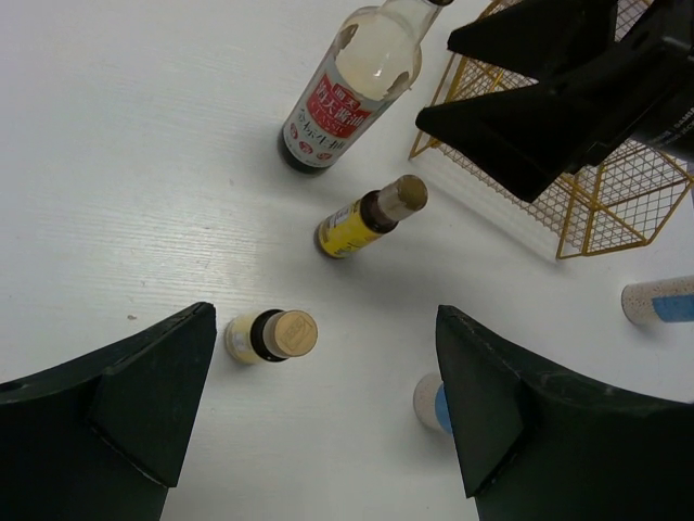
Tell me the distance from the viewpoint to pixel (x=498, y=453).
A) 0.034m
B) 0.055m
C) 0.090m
C)
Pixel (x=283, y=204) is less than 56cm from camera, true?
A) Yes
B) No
A)
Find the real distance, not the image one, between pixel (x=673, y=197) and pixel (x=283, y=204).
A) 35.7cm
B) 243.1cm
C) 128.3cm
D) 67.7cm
D)
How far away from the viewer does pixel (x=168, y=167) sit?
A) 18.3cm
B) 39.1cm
B)
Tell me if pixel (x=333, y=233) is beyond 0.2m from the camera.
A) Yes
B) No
A)
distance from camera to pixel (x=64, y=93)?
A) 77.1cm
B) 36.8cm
B)
